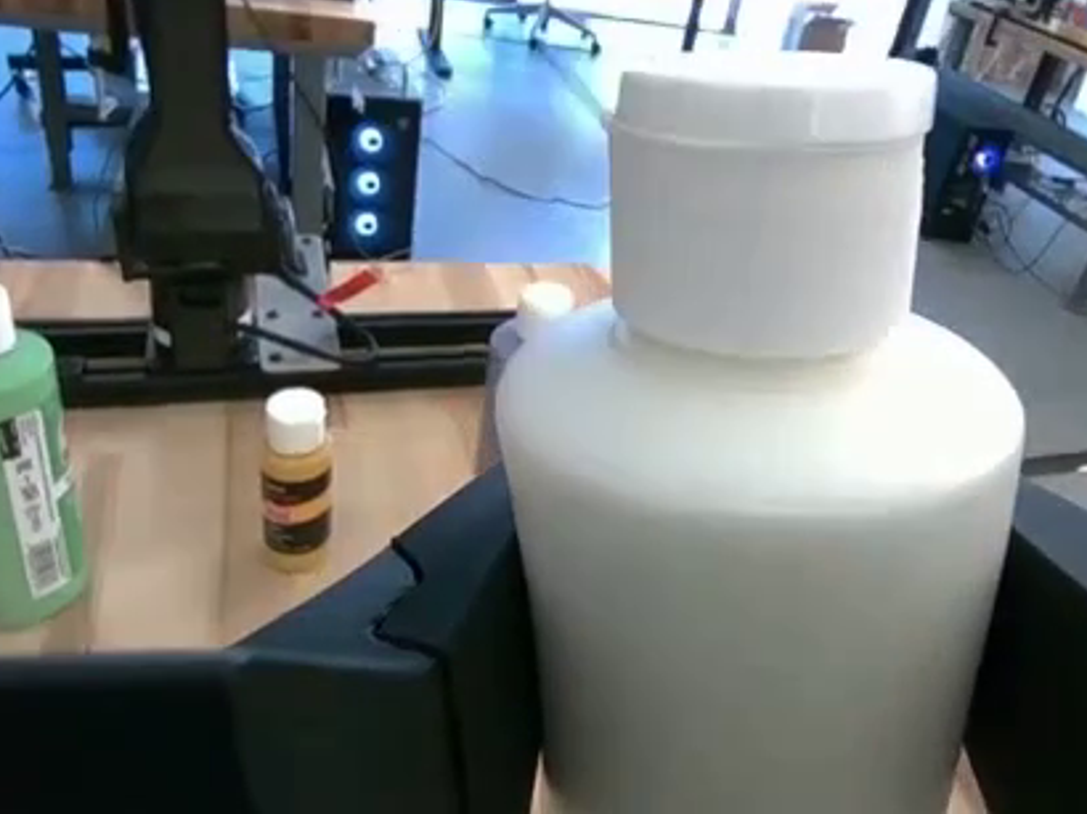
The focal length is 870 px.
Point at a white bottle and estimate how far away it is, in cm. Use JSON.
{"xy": [754, 391], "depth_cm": 6.6}
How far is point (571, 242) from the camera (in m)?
2.825
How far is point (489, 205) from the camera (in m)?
2.961
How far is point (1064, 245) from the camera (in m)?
3.670
